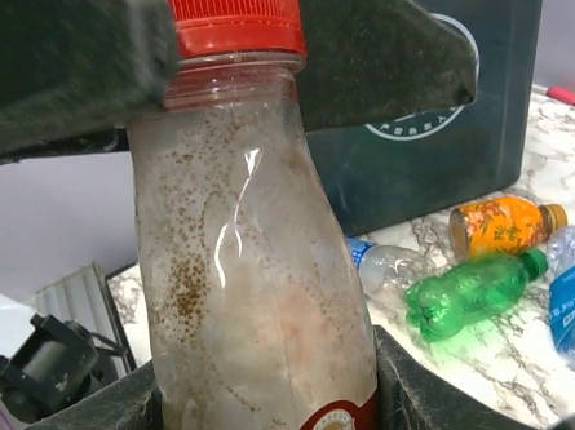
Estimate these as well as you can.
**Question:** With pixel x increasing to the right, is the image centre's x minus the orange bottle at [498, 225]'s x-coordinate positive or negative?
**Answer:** Negative

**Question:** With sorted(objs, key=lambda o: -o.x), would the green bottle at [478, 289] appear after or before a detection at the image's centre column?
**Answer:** Before

